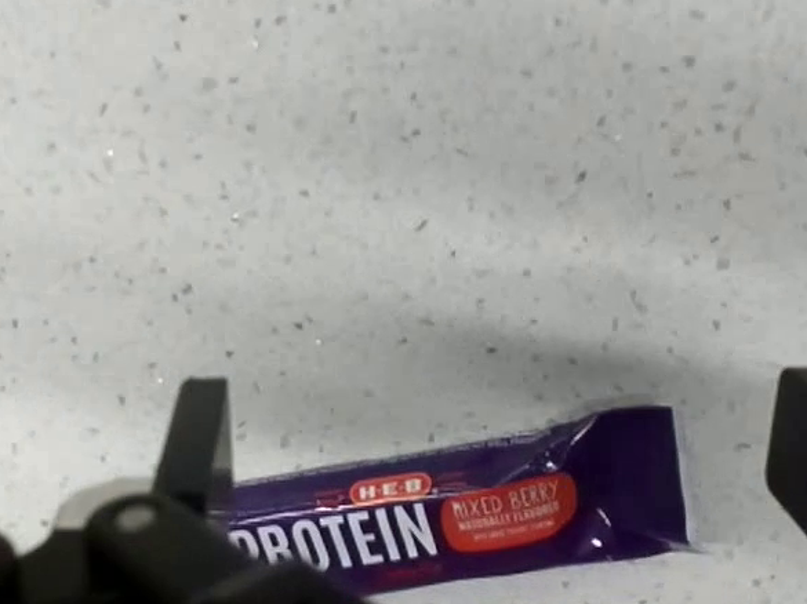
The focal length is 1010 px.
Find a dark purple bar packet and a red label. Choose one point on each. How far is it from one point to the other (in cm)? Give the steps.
Dark purple bar packet: pixel (556, 497), depth: about 26.0 cm
Red label: pixel (506, 517), depth: about 26.3 cm
Difference in the image plane: about 1.4 cm
Depth difference = 26.3 - 26.0 = 0.3 cm
Straight-line distance = sqrt(difference in the image plane^2 + depth difference^2) = sqrt(1.4^2 + 0.3^2) = 1.4 cm
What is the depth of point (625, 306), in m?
0.25
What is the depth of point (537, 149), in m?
0.24
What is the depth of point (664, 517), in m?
0.26
